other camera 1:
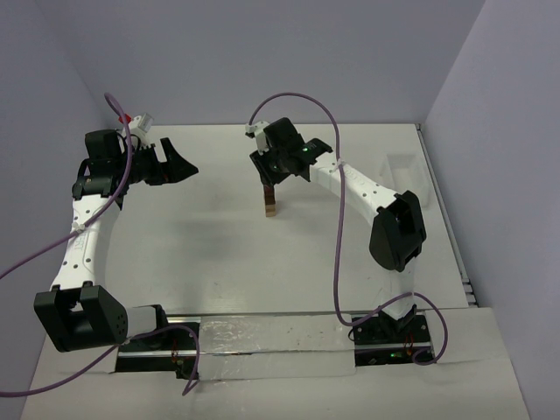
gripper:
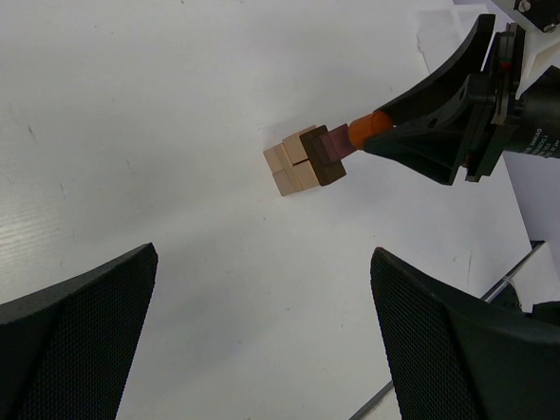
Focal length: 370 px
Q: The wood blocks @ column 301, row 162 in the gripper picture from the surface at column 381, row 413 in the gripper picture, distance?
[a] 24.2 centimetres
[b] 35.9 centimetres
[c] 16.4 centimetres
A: b
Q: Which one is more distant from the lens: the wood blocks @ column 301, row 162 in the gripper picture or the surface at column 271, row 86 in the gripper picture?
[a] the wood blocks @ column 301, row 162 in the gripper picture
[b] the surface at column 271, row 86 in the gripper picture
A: b
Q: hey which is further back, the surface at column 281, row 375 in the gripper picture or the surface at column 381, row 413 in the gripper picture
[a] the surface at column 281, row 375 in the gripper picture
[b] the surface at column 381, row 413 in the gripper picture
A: b
